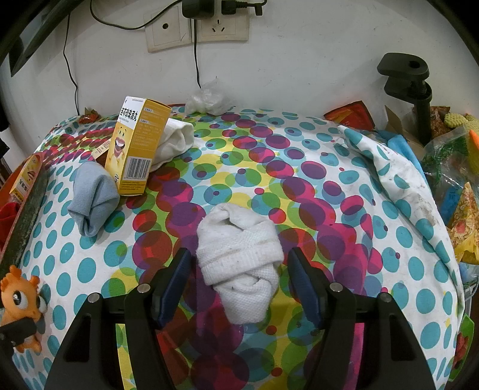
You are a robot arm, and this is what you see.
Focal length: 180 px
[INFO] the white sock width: 5 cm
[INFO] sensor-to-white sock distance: 9 cm
